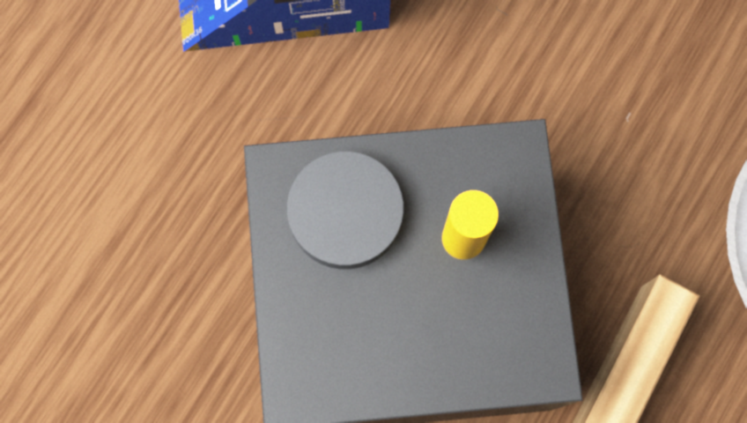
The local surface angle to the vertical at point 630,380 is 90°.
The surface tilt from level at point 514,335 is 0°.
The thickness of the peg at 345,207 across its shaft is 38 mm.
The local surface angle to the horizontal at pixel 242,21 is 90°.
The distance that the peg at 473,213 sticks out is 37 mm.
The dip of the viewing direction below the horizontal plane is 77°.
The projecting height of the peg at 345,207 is 9 mm.
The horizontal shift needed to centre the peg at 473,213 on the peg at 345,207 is 41 mm.
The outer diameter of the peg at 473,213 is 14 mm.
